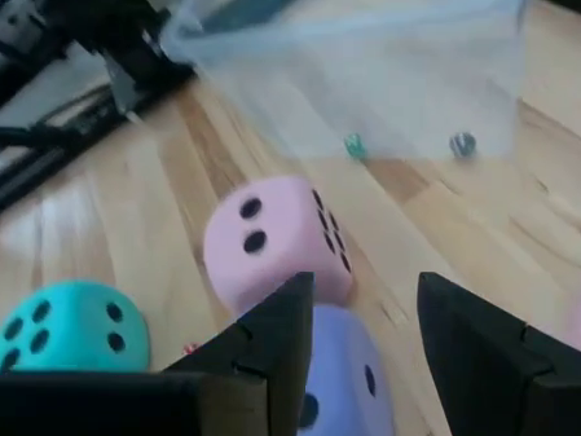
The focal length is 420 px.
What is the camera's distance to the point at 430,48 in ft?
0.759

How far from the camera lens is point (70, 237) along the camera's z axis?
50.5cm

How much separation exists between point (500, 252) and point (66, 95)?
71.4 centimetres

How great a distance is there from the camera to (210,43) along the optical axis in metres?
0.280

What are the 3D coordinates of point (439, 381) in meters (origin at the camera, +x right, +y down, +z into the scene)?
(0.032, 0.035, 0.089)

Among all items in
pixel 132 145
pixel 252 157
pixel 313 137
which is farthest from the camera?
pixel 132 145

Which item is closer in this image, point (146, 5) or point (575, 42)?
point (575, 42)

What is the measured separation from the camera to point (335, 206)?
0.353 meters

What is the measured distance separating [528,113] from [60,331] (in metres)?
0.382

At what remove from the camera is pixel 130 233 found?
45.9cm

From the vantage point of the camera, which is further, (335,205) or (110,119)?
(110,119)

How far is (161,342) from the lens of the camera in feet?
1.192

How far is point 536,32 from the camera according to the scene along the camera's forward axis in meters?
0.350

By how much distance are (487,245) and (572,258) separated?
51mm

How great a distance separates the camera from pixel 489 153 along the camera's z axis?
0.310 m

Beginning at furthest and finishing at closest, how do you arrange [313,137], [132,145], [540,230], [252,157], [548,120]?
[132,145], [252,157], [313,137], [548,120], [540,230]

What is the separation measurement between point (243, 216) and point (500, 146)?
195 mm

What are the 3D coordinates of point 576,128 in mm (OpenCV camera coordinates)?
(209, -65, 289)

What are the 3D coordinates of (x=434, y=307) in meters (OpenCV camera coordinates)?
(0.031, 0.020, 0.090)

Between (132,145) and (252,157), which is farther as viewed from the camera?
(132,145)

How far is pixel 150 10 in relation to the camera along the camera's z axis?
0.545 meters

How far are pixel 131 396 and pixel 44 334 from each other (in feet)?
1.086
